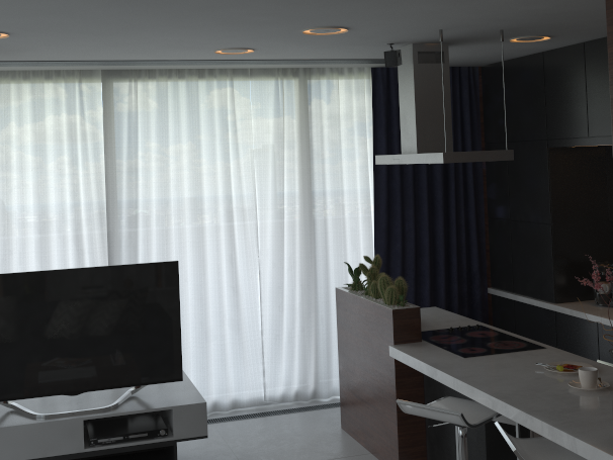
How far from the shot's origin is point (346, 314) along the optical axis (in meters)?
6.03

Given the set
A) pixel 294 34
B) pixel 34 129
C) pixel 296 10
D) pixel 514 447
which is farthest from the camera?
pixel 34 129

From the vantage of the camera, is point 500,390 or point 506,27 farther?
point 506,27

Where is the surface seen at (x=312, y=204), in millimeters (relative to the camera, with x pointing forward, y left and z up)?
(6868, -43, 197)

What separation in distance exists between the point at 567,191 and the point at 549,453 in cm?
304

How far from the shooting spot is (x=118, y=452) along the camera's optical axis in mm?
5066

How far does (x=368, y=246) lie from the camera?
7029mm

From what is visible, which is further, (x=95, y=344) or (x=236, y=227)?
(x=236, y=227)

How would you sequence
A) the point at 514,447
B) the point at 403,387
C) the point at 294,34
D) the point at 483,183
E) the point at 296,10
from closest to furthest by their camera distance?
the point at 514,447
the point at 296,10
the point at 294,34
the point at 403,387
the point at 483,183

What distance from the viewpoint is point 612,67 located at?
10.1ft

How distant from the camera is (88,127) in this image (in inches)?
253

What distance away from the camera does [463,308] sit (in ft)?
23.9

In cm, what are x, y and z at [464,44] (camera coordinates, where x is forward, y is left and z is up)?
(568, -102, 120)

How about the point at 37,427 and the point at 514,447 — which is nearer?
the point at 514,447

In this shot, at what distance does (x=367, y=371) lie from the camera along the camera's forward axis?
225 inches

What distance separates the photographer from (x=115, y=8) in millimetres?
3870

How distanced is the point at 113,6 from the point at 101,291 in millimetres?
1922

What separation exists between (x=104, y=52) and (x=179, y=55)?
506 mm

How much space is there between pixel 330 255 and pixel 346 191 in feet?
1.68

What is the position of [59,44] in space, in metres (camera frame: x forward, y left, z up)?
(4.96, 1.39, 1.04)

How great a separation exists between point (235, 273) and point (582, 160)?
2.66 metres

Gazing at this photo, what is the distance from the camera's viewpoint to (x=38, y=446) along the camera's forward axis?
494cm

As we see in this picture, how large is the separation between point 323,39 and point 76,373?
2.37 metres
